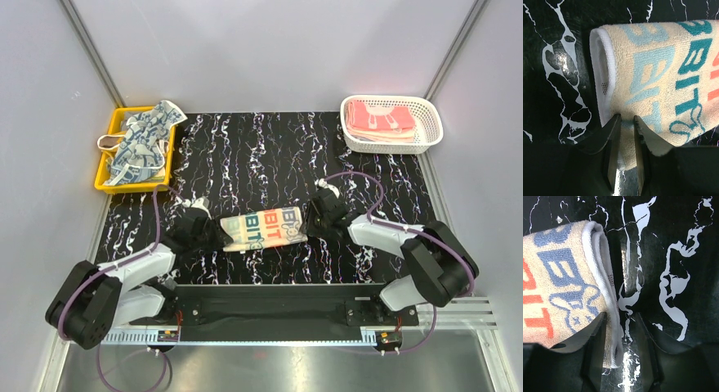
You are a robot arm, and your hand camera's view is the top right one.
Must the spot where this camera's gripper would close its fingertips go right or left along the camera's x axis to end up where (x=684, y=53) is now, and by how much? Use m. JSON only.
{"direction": "right", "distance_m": 0.052}

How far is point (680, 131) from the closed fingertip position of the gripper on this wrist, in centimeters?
6.4

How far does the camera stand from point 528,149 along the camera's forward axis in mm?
34

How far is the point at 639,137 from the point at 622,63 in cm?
5.1

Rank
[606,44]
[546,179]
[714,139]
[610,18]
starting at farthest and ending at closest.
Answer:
1. [714,139]
2. [610,18]
3. [606,44]
4. [546,179]

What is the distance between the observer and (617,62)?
0.108 meters

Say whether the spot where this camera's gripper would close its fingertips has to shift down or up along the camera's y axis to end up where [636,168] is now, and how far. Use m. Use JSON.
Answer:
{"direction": "down", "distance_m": 0.064}

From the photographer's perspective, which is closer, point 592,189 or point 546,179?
point 546,179

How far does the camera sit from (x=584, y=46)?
0.406 ft

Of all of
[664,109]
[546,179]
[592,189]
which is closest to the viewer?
[546,179]

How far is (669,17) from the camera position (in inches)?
6.24

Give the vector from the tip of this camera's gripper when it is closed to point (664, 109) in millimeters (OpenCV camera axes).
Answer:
(40, -8, 11)

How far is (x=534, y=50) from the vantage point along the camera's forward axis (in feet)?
0.355

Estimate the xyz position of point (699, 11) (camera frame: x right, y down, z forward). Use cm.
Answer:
(9.0, -10.0, 17.8)

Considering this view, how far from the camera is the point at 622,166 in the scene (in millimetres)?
135

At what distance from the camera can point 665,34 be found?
0.127 metres

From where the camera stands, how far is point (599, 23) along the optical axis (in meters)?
0.125

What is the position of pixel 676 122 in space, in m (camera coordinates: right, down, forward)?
(0.061, 0.027, 0.171)

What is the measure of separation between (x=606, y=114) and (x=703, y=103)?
12.9 centimetres

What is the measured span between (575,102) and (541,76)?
32 millimetres

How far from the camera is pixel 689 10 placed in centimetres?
17.0

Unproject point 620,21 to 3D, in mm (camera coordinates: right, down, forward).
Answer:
(-1, -64, 133)

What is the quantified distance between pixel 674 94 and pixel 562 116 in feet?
0.357

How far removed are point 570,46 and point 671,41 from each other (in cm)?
7.9

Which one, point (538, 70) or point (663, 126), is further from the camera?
point (663, 126)

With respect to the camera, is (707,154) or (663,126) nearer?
(707,154)

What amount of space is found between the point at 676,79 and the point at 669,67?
0.88 inches
